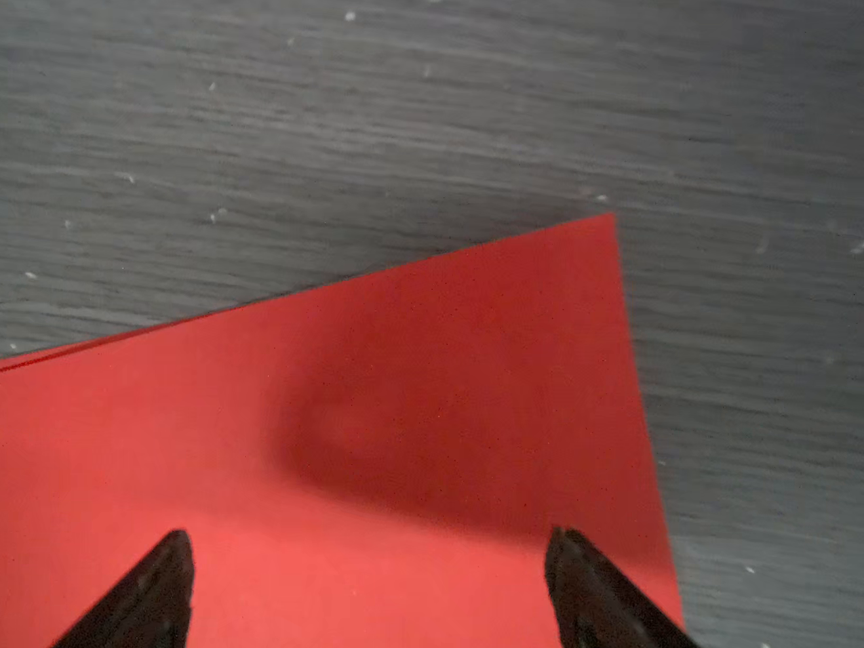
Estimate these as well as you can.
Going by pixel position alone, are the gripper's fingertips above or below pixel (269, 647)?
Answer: above
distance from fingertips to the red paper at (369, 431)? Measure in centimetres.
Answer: 3
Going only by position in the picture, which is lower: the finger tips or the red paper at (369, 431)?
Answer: the finger tips
